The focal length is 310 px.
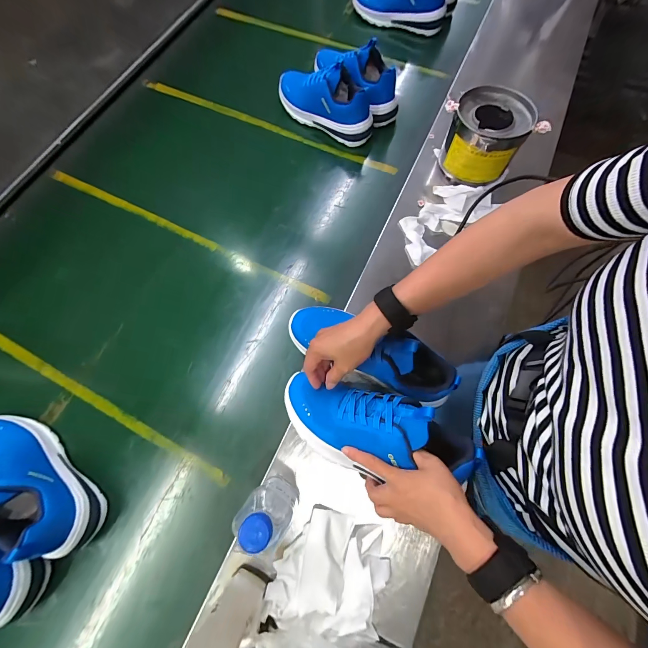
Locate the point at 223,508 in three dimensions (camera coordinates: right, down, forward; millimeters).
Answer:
(-153, 281, 467)

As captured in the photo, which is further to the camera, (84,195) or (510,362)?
(84,195)

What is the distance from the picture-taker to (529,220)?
275 millimetres

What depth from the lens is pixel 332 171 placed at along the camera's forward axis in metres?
0.699

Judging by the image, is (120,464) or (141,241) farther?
(141,241)

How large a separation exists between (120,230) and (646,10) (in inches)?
69.37

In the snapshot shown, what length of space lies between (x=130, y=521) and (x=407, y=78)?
1.175 metres

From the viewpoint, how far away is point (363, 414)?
1.261ft

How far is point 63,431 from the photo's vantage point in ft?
1.678

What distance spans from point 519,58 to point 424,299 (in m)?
1.236

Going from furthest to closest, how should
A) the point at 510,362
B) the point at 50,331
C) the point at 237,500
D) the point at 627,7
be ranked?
the point at 627,7
the point at 50,331
the point at 237,500
the point at 510,362

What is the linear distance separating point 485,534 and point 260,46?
1275 mm

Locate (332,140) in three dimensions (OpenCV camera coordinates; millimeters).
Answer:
(21, -431, 722)

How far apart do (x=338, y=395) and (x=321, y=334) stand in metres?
0.095

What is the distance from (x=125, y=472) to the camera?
0.496 metres

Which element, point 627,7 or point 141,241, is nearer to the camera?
point 141,241

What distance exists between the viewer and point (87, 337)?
0.645m

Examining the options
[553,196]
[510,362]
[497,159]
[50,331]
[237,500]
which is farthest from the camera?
[50,331]

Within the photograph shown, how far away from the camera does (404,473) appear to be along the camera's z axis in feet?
1.137

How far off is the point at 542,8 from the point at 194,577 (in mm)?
1605

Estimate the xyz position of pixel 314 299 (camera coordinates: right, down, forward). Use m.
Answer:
(-0.018, -0.047, 0.587)

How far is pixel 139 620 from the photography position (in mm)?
415

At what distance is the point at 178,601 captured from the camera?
0.425 metres
